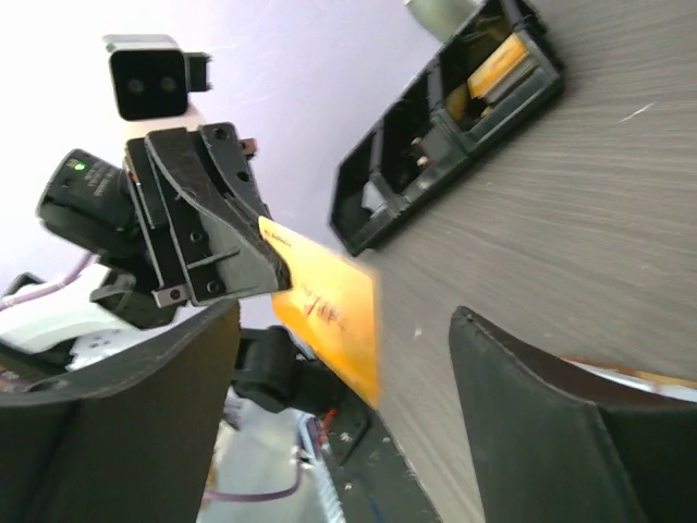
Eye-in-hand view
distance from fingertips to the yellow card at pixel column 330, row 305, in inches?
I'd put it at 0.6 inches.
